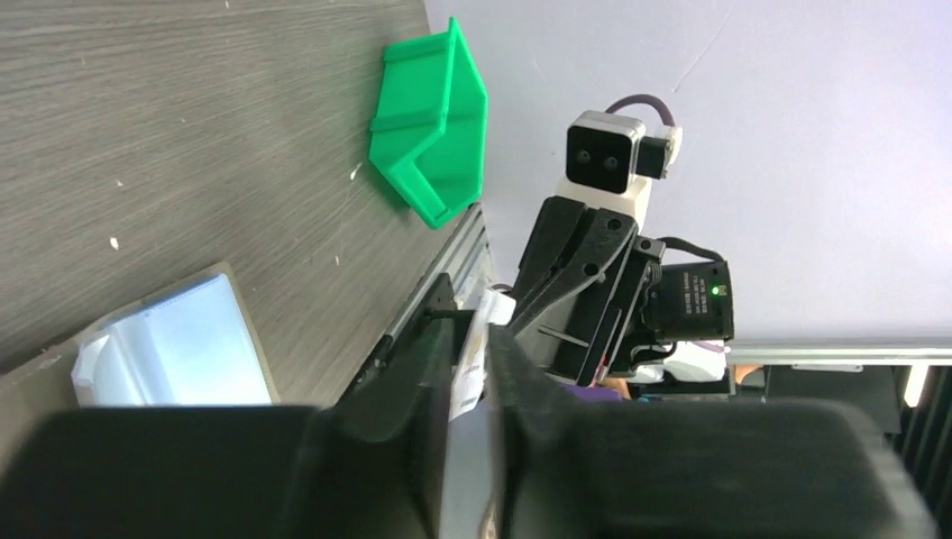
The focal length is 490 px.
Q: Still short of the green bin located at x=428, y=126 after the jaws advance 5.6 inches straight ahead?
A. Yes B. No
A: A
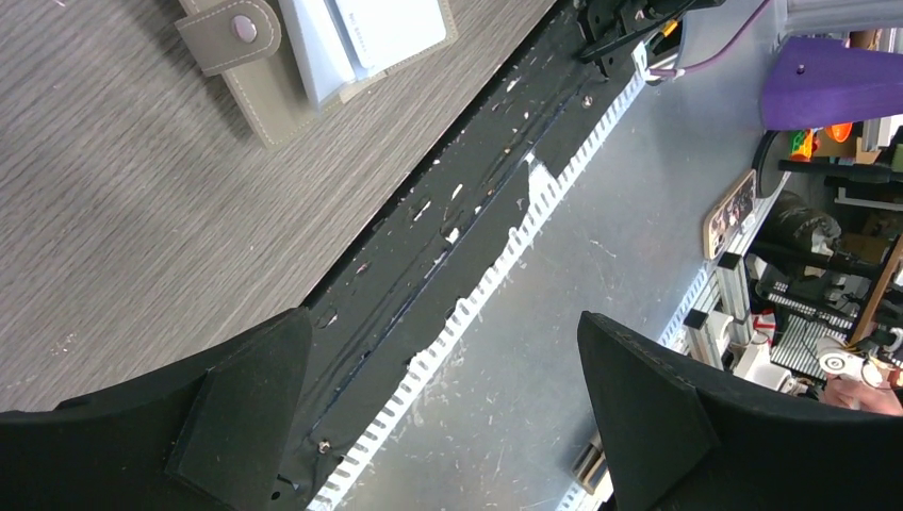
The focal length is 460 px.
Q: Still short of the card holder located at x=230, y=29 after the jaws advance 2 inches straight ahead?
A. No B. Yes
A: B
